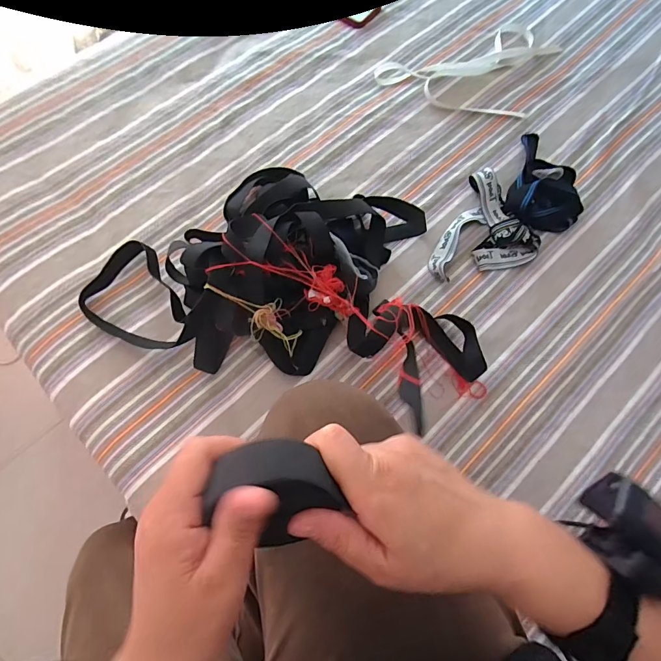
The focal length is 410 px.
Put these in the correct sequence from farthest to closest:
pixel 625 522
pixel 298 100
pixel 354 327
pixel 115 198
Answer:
pixel 298 100 → pixel 115 198 → pixel 354 327 → pixel 625 522

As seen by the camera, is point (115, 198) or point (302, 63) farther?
point (302, 63)

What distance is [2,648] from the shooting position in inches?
34.61

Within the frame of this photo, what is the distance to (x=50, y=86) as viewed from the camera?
2.206 feet

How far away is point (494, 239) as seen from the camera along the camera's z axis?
0.606 metres

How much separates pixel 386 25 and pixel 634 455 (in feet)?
2.670

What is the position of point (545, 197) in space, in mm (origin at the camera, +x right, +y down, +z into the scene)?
(332, -205, 629)

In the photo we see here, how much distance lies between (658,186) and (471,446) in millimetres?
537

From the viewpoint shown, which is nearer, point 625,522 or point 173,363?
point 625,522

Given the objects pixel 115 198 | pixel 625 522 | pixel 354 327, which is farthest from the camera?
pixel 115 198

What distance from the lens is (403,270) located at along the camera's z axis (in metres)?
0.601

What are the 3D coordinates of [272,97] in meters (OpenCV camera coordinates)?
(-0.100, -0.398, 0.697)

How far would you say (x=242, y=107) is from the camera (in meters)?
0.683

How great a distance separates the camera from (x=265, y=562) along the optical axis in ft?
1.146

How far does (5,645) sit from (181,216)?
3.329 feet

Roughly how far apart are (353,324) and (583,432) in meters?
0.340

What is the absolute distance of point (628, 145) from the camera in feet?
2.241

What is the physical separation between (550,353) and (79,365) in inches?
25.12

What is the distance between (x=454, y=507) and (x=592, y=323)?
1.598 feet

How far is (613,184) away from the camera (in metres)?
0.649

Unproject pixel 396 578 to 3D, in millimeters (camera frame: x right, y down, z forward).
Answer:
(34, 129, 212)

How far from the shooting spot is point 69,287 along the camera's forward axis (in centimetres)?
56.2
